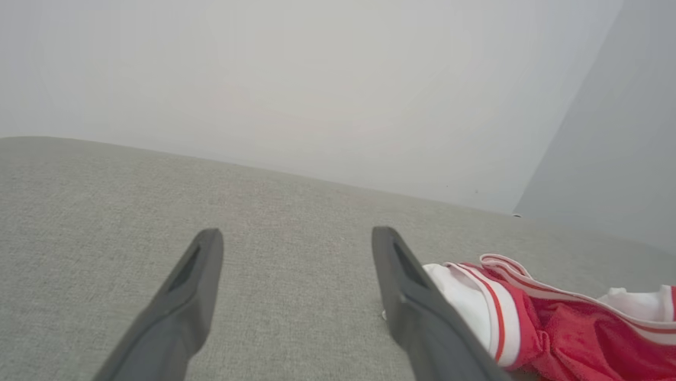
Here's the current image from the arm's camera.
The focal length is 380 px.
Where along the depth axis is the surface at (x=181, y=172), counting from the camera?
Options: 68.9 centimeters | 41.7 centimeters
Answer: 41.7 centimeters
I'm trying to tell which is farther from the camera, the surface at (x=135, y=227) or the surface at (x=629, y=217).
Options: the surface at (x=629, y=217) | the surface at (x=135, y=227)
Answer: the surface at (x=629, y=217)
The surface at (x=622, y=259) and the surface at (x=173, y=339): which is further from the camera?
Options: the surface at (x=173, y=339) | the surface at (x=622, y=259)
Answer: the surface at (x=622, y=259)
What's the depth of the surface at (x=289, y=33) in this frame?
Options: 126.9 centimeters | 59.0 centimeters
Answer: 59.0 centimeters
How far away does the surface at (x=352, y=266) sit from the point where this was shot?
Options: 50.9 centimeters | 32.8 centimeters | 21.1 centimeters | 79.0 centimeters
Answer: 32.8 centimeters
